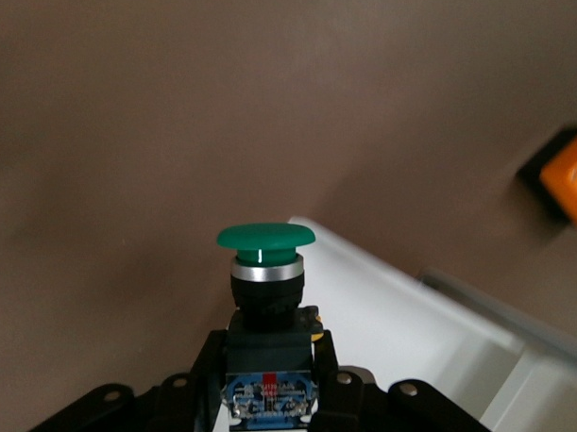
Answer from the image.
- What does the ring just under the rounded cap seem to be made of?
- It seems to be made of silvery metal.
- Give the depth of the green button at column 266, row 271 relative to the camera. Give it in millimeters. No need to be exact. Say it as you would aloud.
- One hundred thirty-five millimetres.
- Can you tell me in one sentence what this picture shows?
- A gripper holds a push button with a green mushroom-shaped cap above a brown surface, with a white tray-like object beside it and part of an orange and black object at the right edge.
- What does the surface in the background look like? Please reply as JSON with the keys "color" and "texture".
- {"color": "brown", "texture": "smooth and plain"}
